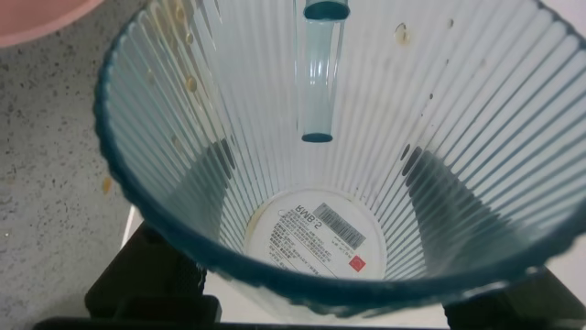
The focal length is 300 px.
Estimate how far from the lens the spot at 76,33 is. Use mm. 176 mm.
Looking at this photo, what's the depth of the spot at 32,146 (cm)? 18.2 cm.
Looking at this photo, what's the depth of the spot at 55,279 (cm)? 26.5 cm.
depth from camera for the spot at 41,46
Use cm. 16.0 cm.
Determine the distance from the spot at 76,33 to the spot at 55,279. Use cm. 21.8 cm.
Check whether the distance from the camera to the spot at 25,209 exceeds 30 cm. No.
